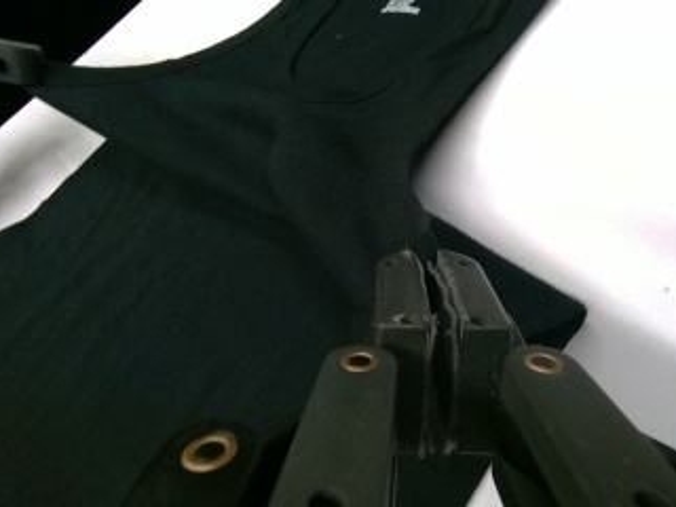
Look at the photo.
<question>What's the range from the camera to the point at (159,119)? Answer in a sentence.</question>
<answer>The point at (159,119) is at a depth of 31.8 cm.</answer>
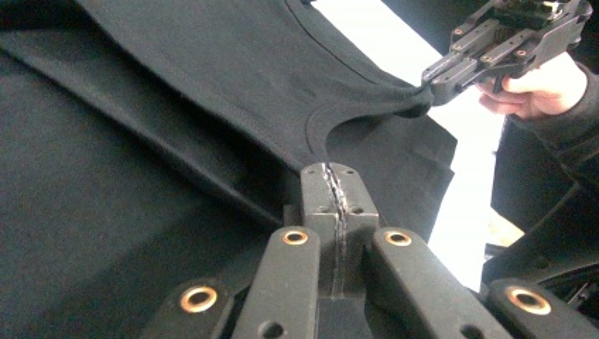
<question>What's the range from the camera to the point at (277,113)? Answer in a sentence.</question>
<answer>The point at (277,113) is at a depth of 20.1 cm.</answer>
